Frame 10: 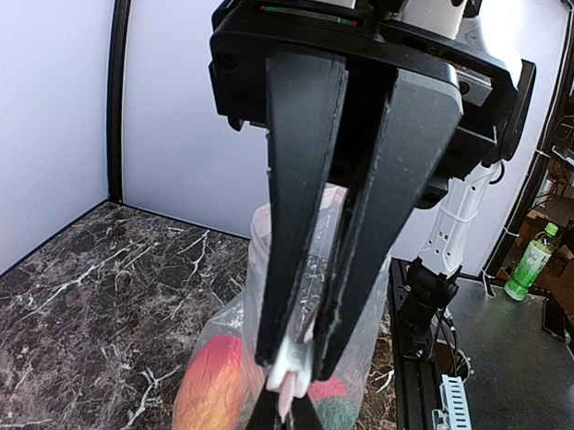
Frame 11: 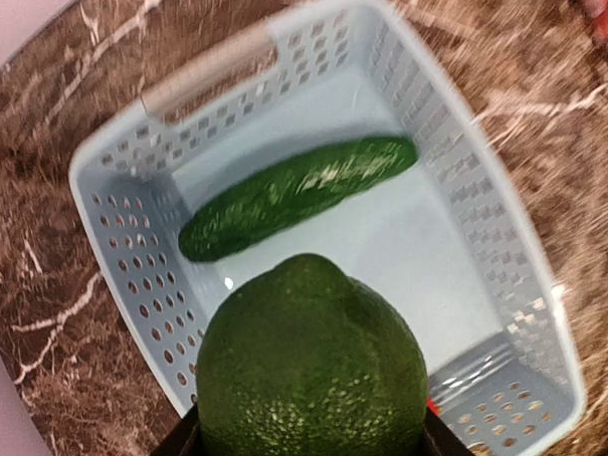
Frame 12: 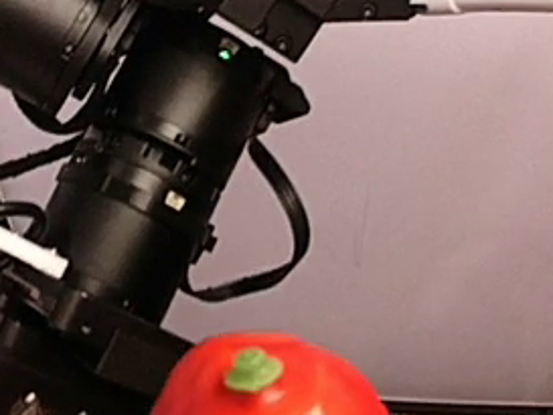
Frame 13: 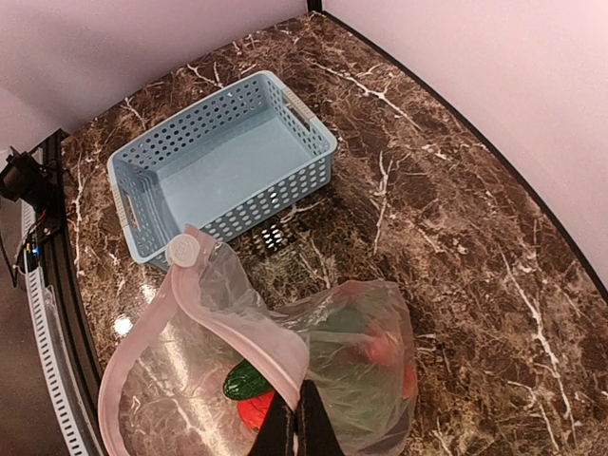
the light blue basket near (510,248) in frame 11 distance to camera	16.9cm
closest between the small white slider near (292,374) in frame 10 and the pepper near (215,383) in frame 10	the small white slider
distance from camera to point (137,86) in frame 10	66.1cm
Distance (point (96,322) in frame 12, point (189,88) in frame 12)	8.8cm
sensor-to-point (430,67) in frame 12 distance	59.9cm
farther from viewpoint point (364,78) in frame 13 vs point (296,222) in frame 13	point (364,78) in frame 13
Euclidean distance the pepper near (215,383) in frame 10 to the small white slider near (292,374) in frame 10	17.2cm
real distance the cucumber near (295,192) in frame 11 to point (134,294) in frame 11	11.3cm
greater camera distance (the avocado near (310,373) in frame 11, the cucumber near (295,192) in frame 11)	the cucumber
